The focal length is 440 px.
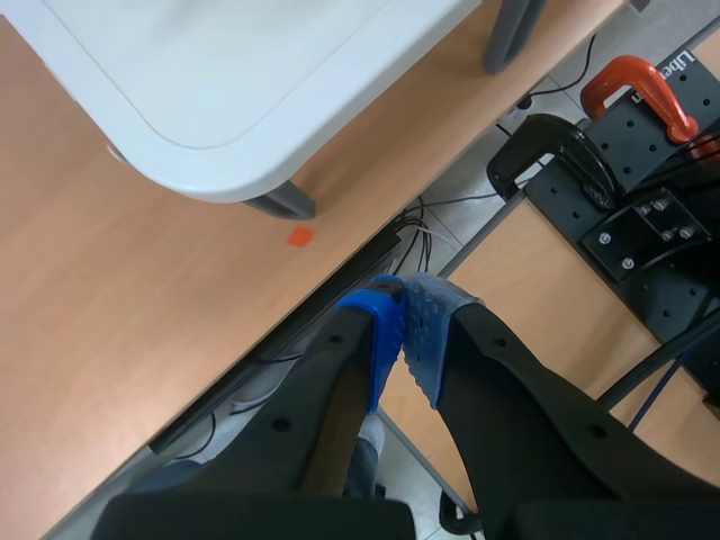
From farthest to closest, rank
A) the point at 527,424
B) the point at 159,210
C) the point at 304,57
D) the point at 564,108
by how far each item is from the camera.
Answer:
1. the point at 564,108
2. the point at 159,210
3. the point at 304,57
4. the point at 527,424

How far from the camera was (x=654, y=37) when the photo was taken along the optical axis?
1064 mm

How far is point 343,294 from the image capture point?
60.9 centimetres

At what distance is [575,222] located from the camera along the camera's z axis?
15.79 inches

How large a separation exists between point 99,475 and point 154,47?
440mm

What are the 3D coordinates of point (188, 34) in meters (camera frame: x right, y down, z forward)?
(-0.087, -0.121, 0.217)

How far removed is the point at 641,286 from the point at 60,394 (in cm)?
58.5

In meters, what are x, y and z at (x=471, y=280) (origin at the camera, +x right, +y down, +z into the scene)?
(0.102, 0.002, 0.418)

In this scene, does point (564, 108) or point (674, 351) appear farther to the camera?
point (564, 108)

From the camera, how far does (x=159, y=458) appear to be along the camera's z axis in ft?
2.736

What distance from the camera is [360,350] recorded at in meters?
0.095

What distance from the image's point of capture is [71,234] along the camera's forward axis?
1.518ft

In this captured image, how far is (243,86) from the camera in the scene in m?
0.217

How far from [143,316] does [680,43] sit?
4.309 feet

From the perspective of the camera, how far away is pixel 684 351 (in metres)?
0.362

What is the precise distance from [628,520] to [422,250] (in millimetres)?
1026

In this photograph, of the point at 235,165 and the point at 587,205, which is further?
the point at 587,205

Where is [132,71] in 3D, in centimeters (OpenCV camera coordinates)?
(-11.3, -10.2, 21.5)

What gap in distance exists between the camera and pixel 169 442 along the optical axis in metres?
0.643

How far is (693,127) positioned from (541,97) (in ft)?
2.579

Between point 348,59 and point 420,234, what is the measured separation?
2.811 ft

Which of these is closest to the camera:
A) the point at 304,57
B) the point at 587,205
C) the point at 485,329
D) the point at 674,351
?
the point at 485,329

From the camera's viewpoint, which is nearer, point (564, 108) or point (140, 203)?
point (140, 203)
